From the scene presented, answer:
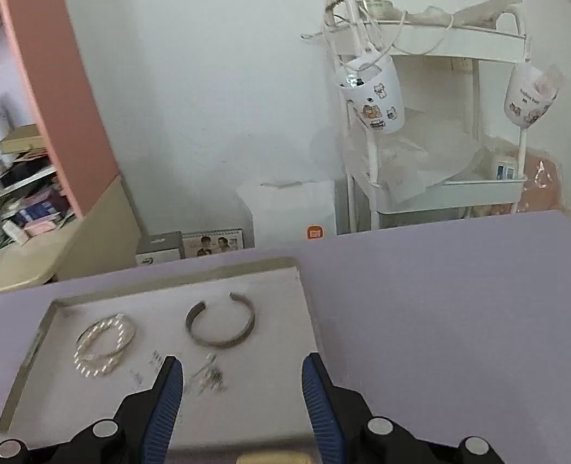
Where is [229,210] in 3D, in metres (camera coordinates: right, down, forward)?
(-0.151, -0.060, 0.907)

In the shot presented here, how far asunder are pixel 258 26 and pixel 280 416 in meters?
0.750

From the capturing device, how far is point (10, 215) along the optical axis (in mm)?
579

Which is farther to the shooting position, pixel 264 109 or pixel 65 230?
pixel 264 109

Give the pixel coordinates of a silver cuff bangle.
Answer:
(221,322)

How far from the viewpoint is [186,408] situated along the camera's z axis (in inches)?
8.92

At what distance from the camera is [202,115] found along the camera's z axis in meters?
0.762

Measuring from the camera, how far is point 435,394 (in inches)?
8.51

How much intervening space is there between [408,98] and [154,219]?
0.756m

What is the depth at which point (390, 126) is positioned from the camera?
1.567 ft

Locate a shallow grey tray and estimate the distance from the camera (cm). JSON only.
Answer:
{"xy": [287, 317], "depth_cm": 29.6}

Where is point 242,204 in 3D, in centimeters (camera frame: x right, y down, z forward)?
(-11.4, -7.4, 89.4)

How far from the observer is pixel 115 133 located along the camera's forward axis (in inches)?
29.45

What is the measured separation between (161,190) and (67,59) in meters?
0.432

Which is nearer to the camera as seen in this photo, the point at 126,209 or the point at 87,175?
the point at 87,175

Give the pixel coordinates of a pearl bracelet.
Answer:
[104,345]

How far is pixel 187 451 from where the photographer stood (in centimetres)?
18.5

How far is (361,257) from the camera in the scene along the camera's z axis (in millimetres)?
361

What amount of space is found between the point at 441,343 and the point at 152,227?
32.80 inches

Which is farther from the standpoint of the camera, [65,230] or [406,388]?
[65,230]
